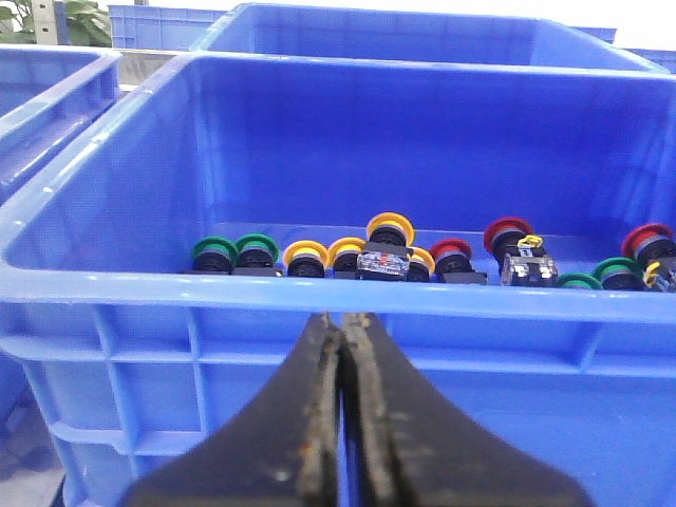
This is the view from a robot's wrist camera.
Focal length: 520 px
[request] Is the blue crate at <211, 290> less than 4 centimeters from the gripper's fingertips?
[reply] no
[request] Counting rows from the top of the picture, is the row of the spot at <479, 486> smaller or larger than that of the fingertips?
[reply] larger
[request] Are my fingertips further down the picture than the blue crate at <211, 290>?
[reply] yes
